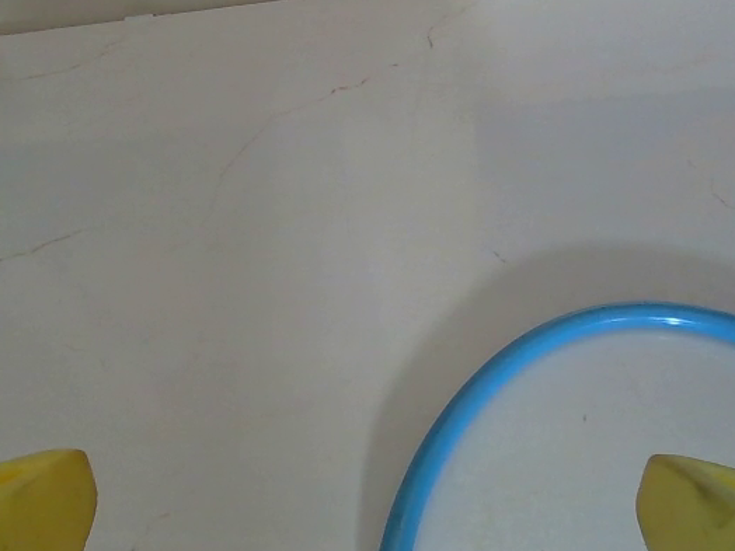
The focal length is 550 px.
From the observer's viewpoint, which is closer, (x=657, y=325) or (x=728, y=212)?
(x=657, y=325)

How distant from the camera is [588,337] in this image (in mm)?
182

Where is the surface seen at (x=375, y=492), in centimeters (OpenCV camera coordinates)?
(0.2, 6.4, 16.0)

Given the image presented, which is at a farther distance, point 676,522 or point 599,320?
point 599,320

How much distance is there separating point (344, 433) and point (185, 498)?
5.2cm

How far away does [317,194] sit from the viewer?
0.25m

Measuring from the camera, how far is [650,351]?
0.18 meters

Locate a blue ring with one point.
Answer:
(615, 314)

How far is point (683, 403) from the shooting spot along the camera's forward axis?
0.16 m

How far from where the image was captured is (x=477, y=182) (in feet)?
0.78

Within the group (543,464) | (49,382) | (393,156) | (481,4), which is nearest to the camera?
(543,464)

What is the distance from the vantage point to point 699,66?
0.890ft

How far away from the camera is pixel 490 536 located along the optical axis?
0.487ft

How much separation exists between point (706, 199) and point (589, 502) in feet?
0.44

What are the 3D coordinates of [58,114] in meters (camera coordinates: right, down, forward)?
(-0.185, -0.096, 0.325)

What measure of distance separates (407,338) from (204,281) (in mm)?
88

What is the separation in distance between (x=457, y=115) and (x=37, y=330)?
0.21m

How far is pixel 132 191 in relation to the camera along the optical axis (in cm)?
26.7
